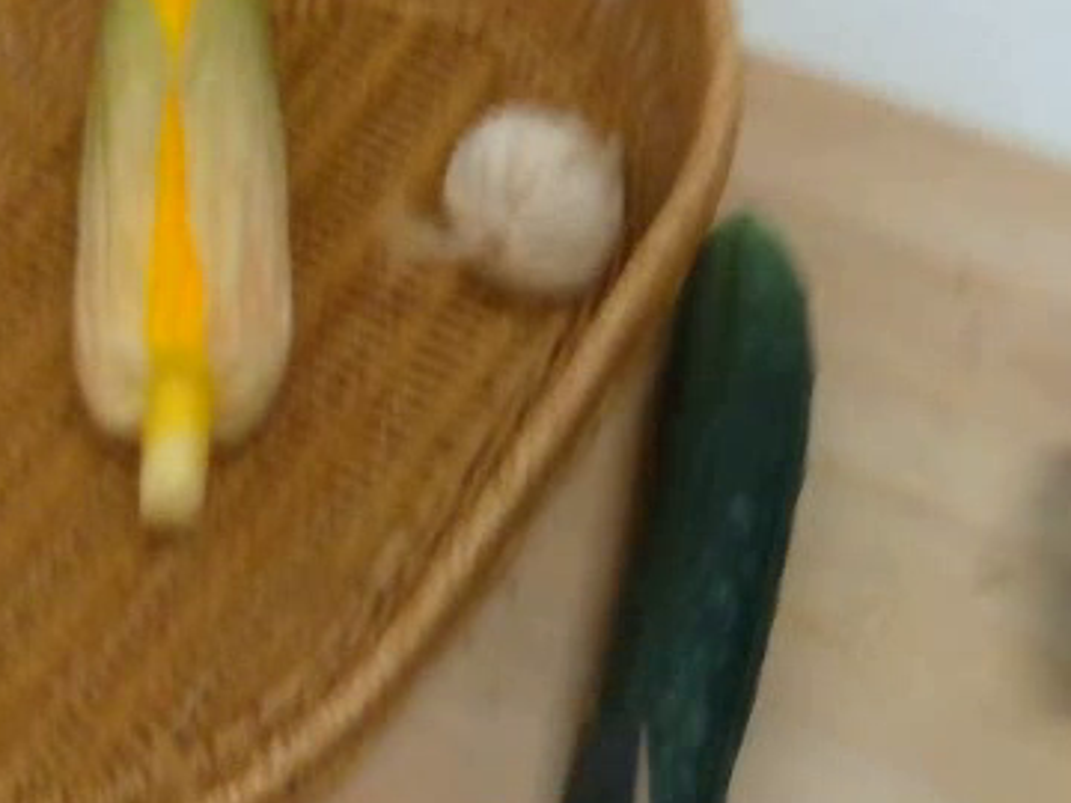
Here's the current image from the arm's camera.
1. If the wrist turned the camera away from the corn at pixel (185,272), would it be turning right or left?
right
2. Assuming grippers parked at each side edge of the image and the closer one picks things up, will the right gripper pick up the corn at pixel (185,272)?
no
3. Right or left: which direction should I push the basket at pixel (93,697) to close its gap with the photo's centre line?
right
